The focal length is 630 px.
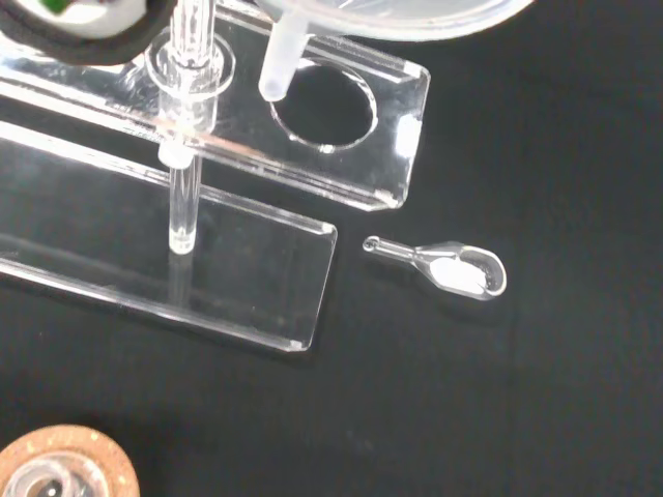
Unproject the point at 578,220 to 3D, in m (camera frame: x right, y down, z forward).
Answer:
(0.197, -0.024, 0.514)

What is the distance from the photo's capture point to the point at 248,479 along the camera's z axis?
14.66 inches

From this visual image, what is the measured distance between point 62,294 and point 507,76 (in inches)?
15.86

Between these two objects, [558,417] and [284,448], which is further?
[558,417]

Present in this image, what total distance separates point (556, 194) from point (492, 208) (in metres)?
0.06

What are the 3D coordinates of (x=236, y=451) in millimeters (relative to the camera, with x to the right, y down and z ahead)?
(-58, 120, 377)

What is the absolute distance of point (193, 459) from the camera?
370mm

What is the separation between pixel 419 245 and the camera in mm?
465

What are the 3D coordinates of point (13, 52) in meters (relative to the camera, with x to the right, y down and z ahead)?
(-0.122, -0.076, 0.244)

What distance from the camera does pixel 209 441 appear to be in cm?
37.6

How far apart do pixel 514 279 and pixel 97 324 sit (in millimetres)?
293

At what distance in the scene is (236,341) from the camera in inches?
15.89

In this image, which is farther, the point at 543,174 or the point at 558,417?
the point at 543,174

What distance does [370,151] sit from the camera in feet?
0.87

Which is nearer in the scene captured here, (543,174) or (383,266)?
(383,266)

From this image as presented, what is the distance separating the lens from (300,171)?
0.26 metres

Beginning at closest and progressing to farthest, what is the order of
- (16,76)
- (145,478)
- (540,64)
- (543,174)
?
1. (16,76)
2. (145,478)
3. (543,174)
4. (540,64)

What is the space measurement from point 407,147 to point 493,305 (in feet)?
0.75

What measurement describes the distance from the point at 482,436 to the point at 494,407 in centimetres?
2.2

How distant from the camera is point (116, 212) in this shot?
41.7 centimetres

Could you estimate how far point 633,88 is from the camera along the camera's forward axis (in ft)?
1.95

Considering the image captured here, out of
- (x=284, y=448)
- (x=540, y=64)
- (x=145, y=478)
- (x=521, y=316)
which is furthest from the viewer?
(x=540, y=64)

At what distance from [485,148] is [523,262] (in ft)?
0.33
